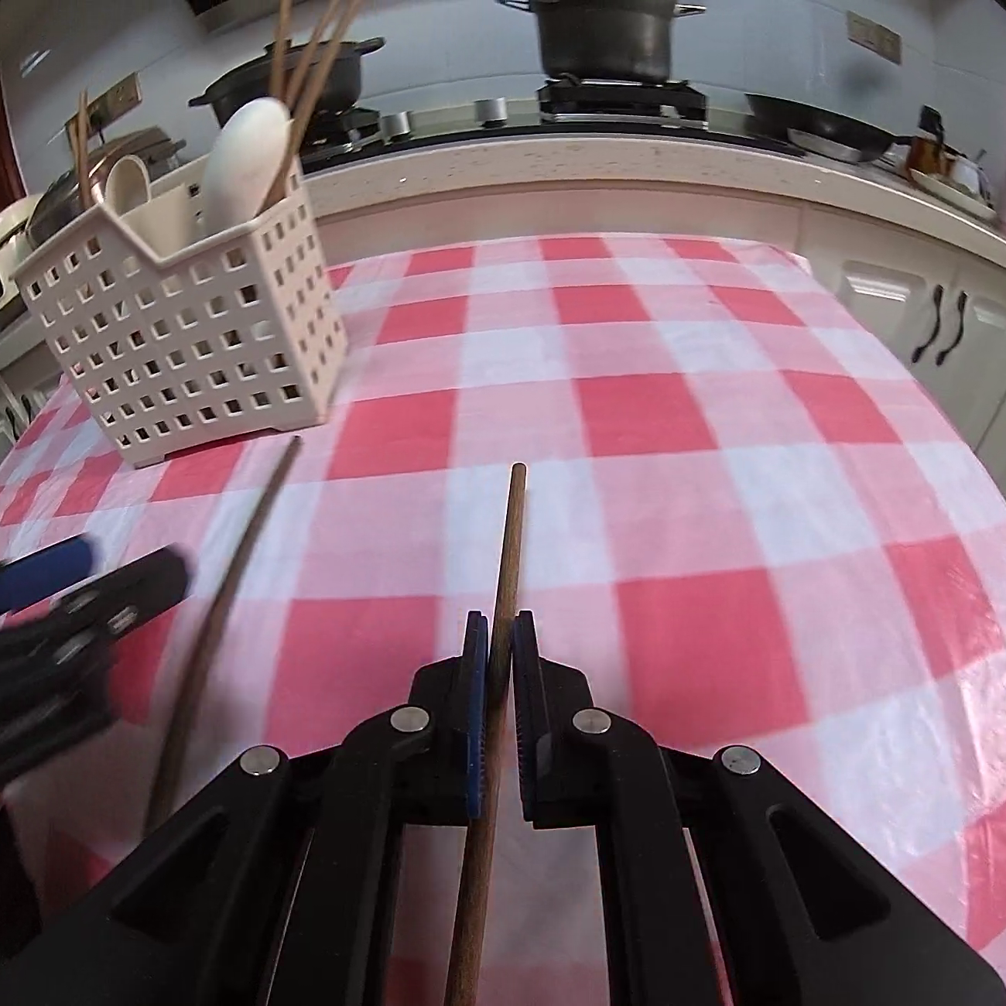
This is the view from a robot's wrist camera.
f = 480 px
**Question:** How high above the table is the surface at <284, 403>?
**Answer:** The surface at <284, 403> is 19 millimeters above the table.

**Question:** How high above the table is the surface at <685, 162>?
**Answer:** Measured up from the table, the surface at <685, 162> is at 76 millimeters.

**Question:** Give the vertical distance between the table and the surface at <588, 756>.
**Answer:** Relative to the table, the height of the surface at <588, 756> is 50 millimeters.

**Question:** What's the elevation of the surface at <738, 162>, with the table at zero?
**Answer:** Measured up from the table, the surface at <738, 162> is at 82 millimeters.

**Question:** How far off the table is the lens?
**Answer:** The camera is 134 millimeters above the table.

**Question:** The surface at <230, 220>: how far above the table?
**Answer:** The surface at <230, 220> is 113 millimeters above the table.

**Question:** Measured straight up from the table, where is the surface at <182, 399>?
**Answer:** Relative to the table, the height of the surface at <182, 399> is 37 millimeters.

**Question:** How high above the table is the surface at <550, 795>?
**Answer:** Relative to the table, the height of the surface at <550, 795> is 55 millimeters.

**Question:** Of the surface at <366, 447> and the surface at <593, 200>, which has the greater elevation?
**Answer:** The one that's higher is the surface at <593, 200>.

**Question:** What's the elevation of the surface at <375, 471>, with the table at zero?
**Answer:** Measured up from the table, the surface at <375, 471> is at 0 millimeters.

